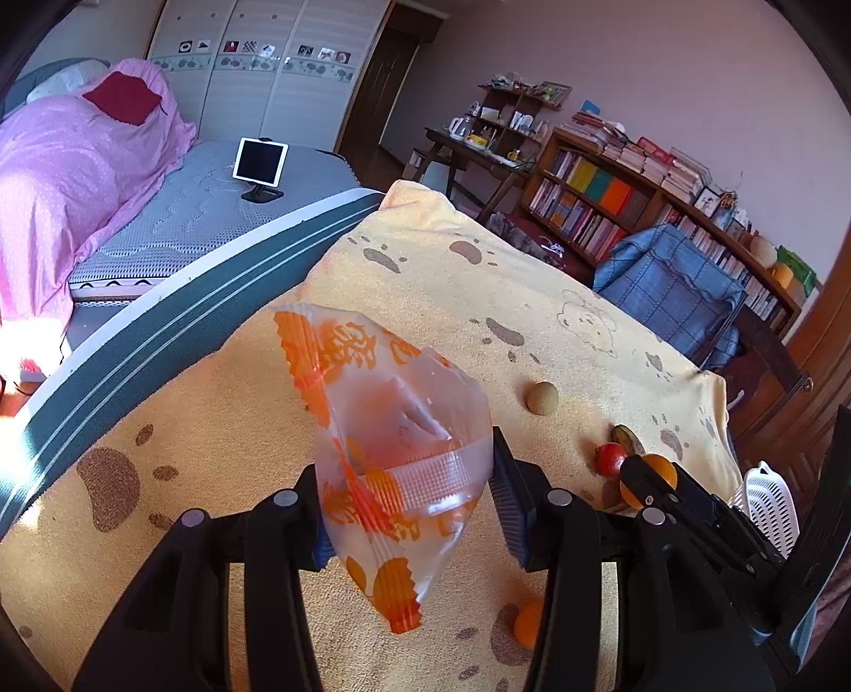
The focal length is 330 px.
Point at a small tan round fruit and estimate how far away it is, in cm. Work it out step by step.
Pixel: (542, 400)
Endpoints: (542, 381), (542, 415)
Apparent size = 415 - 381 = 34 px
Physical size ≈ 2.7 cm
Distance = focal length × physical size / apparent size = 330 × 2.7 / 34 = 26.2 cm
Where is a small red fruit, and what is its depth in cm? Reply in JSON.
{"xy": [610, 455], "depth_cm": 22.5}
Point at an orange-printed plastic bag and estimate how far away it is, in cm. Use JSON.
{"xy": [403, 423], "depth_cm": 8.5}
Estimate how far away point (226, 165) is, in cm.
125.0
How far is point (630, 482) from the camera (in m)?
0.152
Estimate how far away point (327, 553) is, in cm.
7.3
